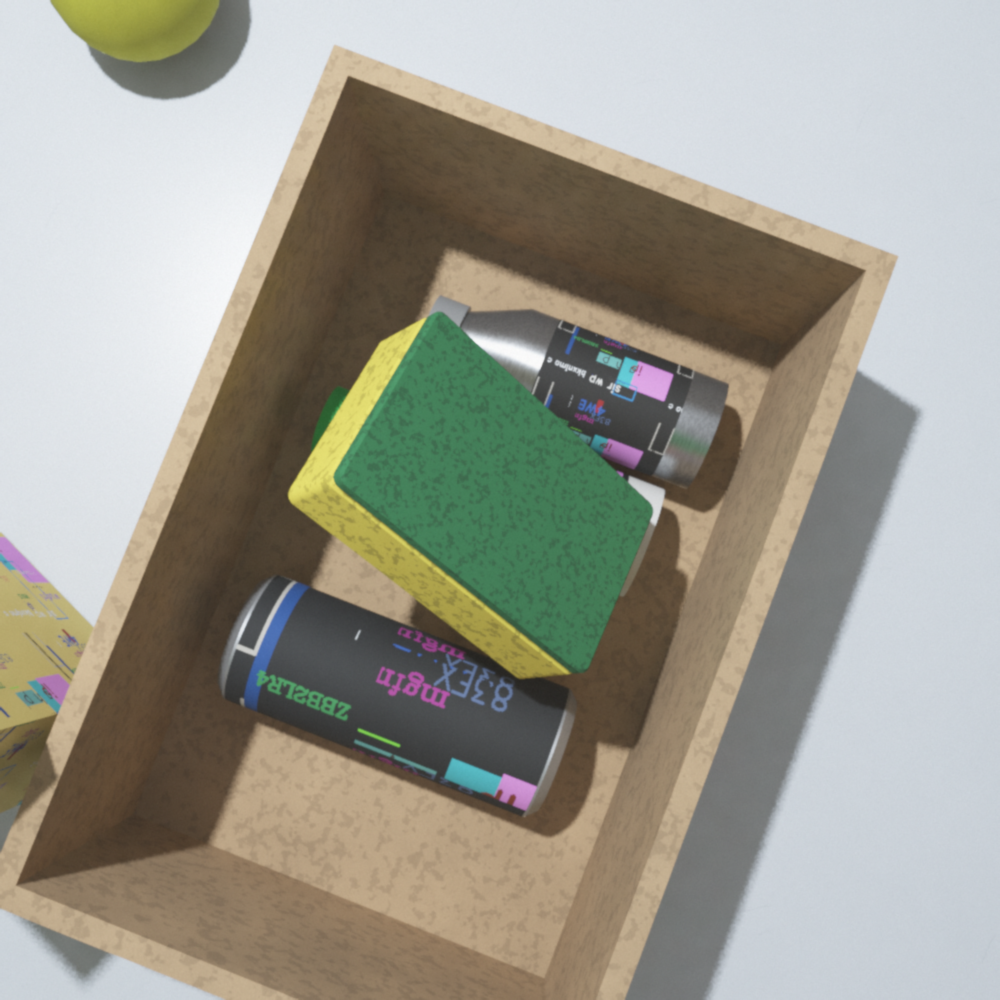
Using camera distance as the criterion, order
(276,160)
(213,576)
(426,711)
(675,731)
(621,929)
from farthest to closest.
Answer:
(276,160)
(213,576)
(426,711)
(675,731)
(621,929)

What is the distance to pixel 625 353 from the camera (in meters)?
0.458

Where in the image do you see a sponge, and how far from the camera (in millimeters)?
(476, 500), 371 millimeters

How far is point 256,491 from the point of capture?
1.577 ft

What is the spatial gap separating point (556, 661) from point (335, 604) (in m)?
0.107

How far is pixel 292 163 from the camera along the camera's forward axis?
0.384m

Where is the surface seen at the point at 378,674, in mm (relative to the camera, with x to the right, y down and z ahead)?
(-46, 66, 436)

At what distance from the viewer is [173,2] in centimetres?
46.2

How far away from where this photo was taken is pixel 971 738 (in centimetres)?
48.8

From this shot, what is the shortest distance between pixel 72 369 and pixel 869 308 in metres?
0.329

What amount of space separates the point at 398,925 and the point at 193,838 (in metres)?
0.092

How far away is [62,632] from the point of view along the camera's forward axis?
45.5 centimetres

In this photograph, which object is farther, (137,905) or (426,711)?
(426,711)

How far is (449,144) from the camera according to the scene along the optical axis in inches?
16.29

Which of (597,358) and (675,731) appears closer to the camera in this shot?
(675,731)

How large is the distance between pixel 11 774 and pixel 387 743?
0.433 feet

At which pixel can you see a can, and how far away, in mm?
(396,694), 434 mm

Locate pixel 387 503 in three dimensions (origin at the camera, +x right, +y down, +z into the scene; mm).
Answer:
(-34, 1, 350)

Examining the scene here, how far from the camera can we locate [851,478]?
19.53 inches
